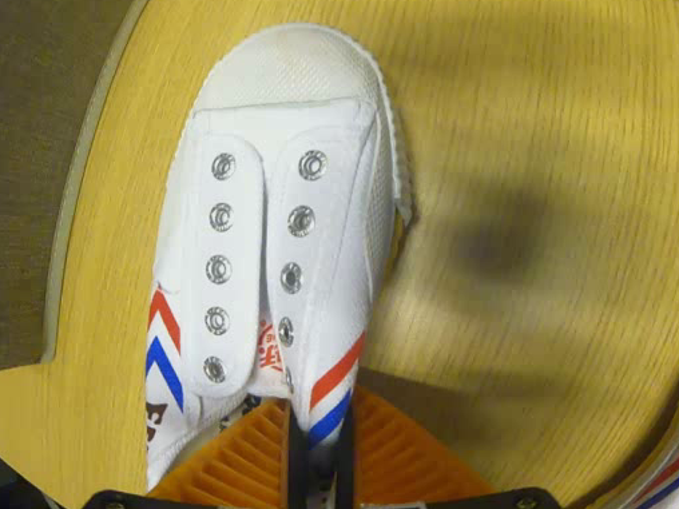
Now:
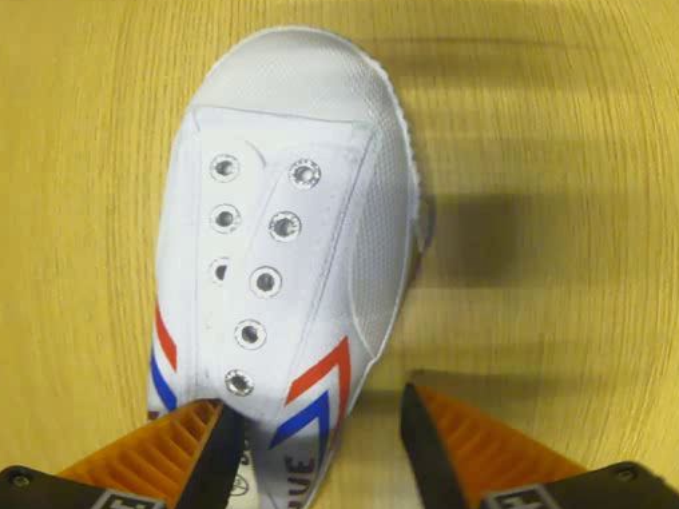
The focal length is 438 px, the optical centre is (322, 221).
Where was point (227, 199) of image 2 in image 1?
moved
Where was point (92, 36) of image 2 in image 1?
[601, 59]
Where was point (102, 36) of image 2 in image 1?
[615, 67]
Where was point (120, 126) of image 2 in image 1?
[644, 201]
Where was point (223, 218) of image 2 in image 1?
moved
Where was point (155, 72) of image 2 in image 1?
out of view
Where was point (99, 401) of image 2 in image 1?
hidden
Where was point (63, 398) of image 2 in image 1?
hidden
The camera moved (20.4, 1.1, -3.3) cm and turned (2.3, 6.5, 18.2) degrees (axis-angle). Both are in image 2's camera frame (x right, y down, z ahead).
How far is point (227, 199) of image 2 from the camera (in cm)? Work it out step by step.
In image 1: it moved, so can't triangulate
Depth ≈ 13.1 cm
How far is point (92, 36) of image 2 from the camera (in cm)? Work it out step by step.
In image 1: (601, 59)
Lens distortion: too large to triangulate
Depth ≈ 20.2 cm
